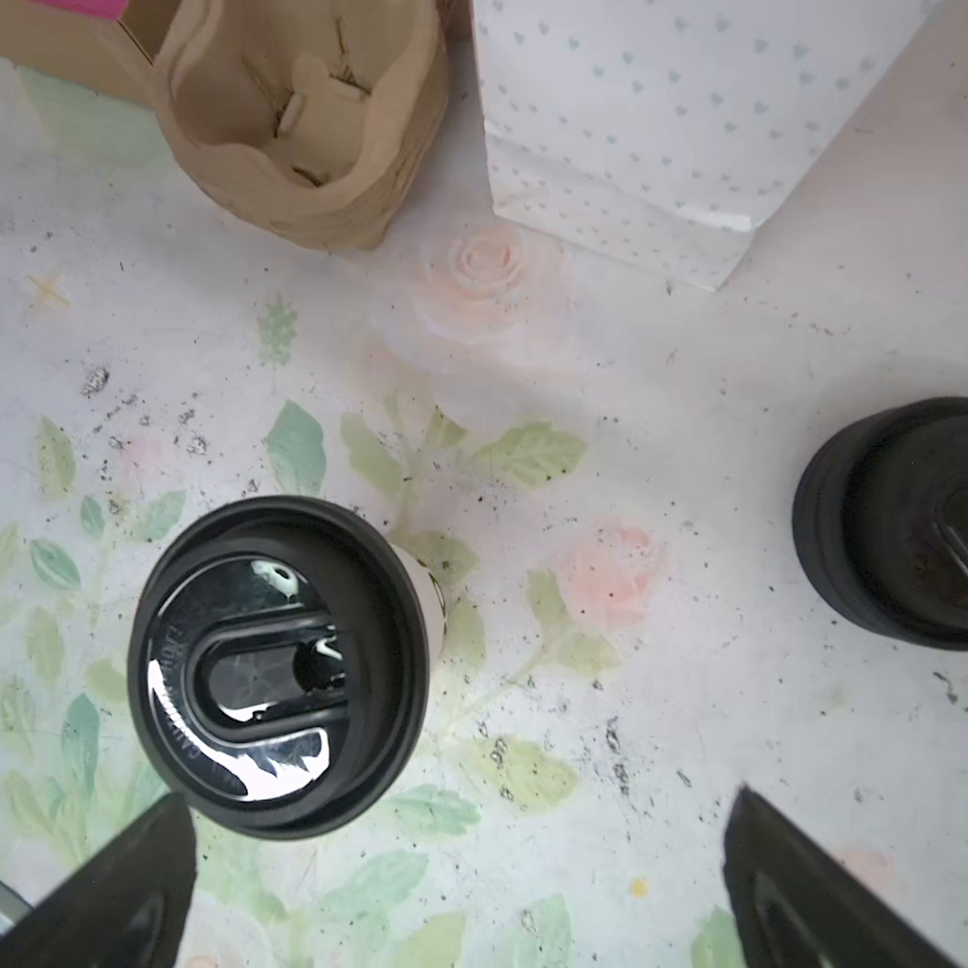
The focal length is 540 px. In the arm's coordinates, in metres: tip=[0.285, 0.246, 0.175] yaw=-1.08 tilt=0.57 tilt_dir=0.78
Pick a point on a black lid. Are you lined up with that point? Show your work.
Black lid: at (277, 650)
Going straight down, the gripper lands at: (514, 656)
Offset right in the image ≈ -0.052 m
Offset up in the image ≈ 0.021 m
Image right, in the arm's axes = (cos(yaw), sin(yaw)) = (cos(-1.08), sin(-1.08)) = (0.471, -0.882)
Image up, in the arm's axes = (-sin(yaw), cos(yaw)) = (0.882, 0.471)
Move = offset right · image right + offset up · image up = -0.052 · (0.471, -0.882) + 0.021 · (0.882, 0.471) = (-0.006, 0.056) m
New position = tip + move = (0.285, 0.246) + (-0.006, 0.056) = (0.279, 0.302) m
Length of the move = √((-0.006)² + 0.056²) = 0.056 m
Lined up (within 0.02 m)? 0.056 ≥ 0.02, so no
